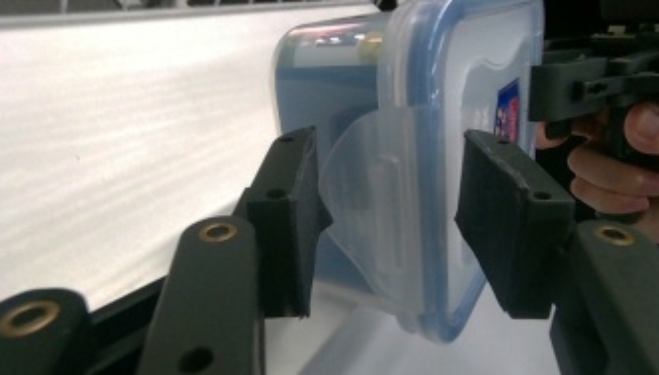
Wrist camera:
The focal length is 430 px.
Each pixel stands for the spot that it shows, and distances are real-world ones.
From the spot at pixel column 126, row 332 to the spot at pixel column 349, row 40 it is 10.0 cm.
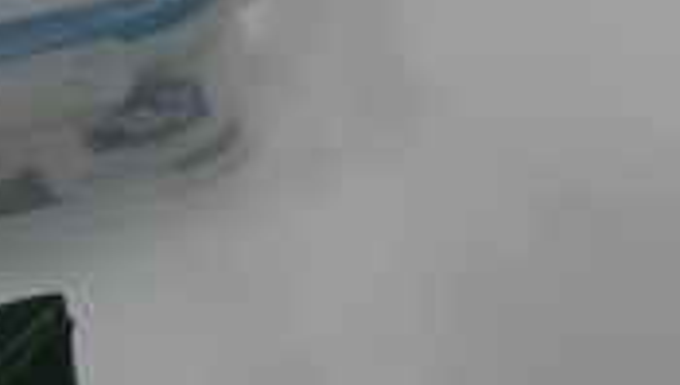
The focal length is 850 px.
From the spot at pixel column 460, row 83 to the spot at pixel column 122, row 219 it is 8.6 cm.
